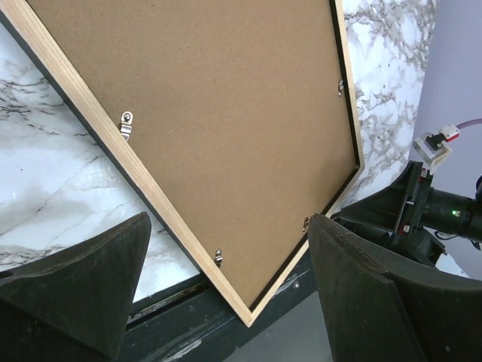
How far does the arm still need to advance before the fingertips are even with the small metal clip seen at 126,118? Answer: around 4.0 inches
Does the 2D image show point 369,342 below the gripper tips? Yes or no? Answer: yes
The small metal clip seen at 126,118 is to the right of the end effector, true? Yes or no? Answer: no
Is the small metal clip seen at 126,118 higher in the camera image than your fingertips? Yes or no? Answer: yes
